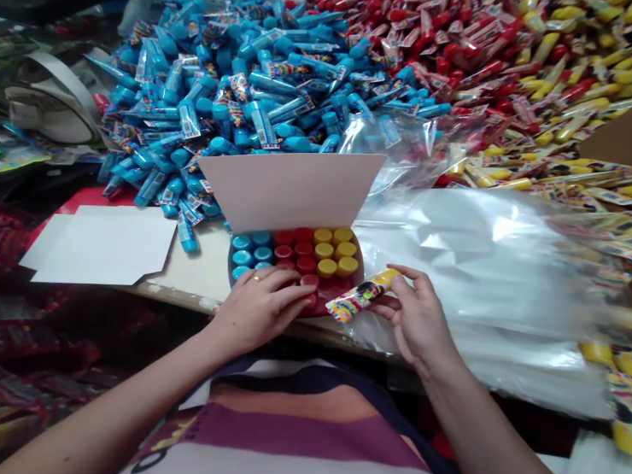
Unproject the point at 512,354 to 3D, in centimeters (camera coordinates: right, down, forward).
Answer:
(25.5, 20.1, 40.6)

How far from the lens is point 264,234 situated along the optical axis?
381mm

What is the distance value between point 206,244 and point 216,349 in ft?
0.923

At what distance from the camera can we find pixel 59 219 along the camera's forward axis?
443mm

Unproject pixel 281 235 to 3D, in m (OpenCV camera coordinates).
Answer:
(-0.052, -0.003, 0.391)

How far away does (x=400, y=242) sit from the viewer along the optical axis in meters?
0.471

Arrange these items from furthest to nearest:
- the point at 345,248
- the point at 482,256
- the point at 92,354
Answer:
the point at 92,354, the point at 482,256, the point at 345,248

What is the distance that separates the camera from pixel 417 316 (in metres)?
0.298

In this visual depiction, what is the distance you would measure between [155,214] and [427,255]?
1.648ft

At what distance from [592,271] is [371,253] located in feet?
0.964

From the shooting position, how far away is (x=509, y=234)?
45.7cm

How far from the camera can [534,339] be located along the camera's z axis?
0.404 meters

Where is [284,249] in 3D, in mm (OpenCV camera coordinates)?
(-45, 21, 374)

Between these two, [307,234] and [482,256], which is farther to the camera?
[482,256]

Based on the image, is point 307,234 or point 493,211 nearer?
point 307,234

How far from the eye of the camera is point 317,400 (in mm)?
313

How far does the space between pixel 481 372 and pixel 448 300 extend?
0.399 ft

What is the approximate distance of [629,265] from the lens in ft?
1.468

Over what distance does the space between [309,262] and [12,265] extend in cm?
51.1

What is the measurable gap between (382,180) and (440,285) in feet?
0.792

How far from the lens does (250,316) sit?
279 millimetres

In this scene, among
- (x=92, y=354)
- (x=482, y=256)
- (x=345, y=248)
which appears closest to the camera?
(x=345, y=248)

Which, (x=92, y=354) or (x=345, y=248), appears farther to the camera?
(x=92, y=354)
